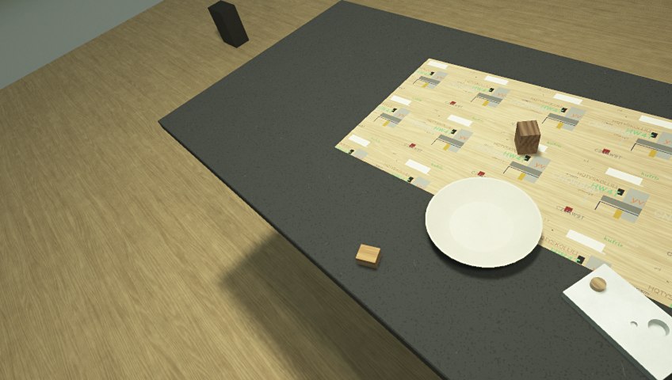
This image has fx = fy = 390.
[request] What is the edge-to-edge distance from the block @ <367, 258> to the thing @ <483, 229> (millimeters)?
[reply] 81
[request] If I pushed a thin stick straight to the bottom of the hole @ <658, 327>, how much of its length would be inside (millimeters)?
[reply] 12
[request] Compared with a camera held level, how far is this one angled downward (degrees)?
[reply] 48
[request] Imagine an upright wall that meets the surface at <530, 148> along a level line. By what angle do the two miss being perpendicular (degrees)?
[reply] 90
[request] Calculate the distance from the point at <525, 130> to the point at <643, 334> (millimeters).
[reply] 357
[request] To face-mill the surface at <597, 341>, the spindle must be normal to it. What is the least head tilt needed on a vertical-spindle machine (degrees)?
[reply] 0
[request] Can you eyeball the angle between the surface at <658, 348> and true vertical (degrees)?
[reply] 90
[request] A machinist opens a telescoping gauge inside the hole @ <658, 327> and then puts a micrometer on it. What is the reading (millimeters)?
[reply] 22
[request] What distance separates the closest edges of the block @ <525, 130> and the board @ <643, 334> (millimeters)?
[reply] 237
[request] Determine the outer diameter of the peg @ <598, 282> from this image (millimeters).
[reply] 18
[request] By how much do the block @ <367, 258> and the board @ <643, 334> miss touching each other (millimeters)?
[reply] 264
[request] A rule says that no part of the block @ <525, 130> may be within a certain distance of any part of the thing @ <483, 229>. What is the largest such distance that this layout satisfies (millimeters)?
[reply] 90
